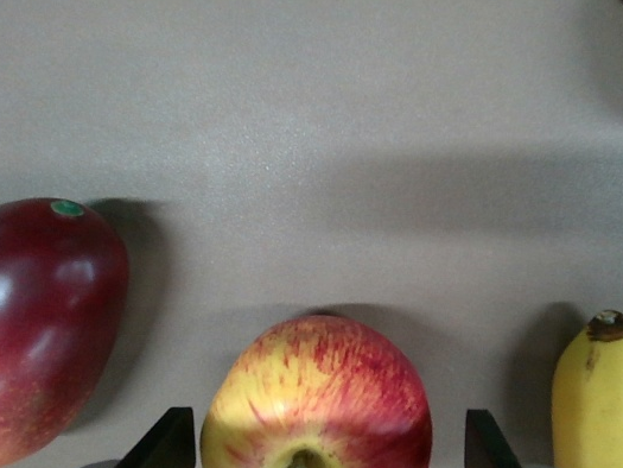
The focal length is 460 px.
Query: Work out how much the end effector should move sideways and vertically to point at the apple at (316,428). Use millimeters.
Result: Left by 1 millimetre, up by 19 millimetres.
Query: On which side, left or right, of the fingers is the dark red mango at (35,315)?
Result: Left.
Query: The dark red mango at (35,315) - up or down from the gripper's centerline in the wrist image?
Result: Up.
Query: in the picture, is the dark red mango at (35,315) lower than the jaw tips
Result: No.
